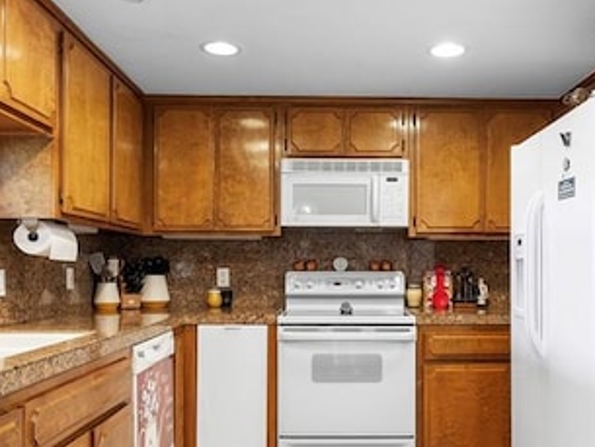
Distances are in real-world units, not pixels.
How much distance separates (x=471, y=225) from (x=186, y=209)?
1704mm

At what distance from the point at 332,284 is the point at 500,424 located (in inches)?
49.8

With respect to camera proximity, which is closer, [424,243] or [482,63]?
[482,63]

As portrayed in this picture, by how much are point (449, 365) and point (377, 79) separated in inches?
63.4

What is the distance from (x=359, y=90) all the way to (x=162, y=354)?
1.81m

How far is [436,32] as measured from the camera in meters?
2.67

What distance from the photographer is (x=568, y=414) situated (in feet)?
7.00

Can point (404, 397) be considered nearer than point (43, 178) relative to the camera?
No

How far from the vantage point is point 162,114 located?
12.3 feet

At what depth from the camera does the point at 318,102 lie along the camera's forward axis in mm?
3692

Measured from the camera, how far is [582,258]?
6.73 feet

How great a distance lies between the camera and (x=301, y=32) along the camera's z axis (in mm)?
2713

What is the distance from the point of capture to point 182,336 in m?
3.34

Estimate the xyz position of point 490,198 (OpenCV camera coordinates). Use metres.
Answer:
(1.17, -0.15, 3.60)

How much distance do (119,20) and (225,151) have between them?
118 cm

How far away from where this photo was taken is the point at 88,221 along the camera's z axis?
2.92m

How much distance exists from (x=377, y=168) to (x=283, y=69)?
2.61 ft

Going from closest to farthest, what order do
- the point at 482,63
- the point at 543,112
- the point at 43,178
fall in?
the point at 43,178 → the point at 482,63 → the point at 543,112

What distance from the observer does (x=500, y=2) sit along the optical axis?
2.38 meters

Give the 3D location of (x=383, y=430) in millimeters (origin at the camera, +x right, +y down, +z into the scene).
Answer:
(469, 1121, 3195)

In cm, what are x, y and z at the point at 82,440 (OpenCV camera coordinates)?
(-68, 70, 196)

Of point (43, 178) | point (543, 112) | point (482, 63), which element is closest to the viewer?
point (43, 178)

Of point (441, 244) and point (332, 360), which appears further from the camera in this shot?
point (441, 244)
